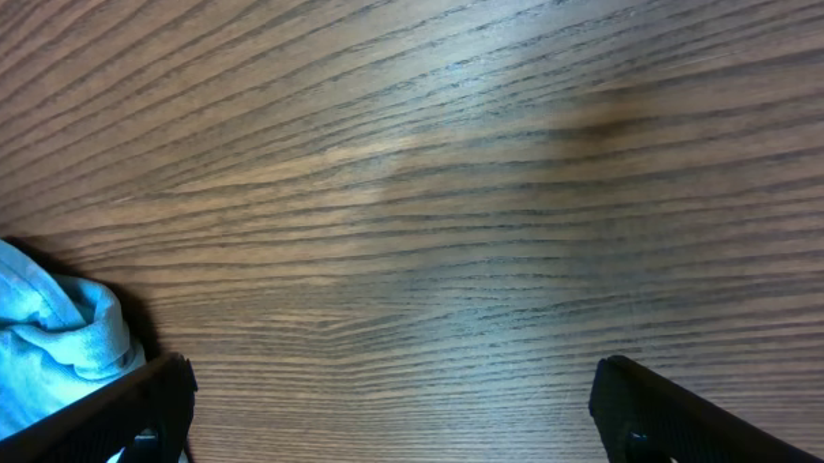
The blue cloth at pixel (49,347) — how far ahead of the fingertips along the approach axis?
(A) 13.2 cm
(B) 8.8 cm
(B)
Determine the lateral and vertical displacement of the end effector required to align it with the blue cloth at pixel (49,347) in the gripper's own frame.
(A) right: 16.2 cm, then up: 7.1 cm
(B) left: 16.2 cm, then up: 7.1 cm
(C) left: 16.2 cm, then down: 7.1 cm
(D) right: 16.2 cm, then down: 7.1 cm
(C)
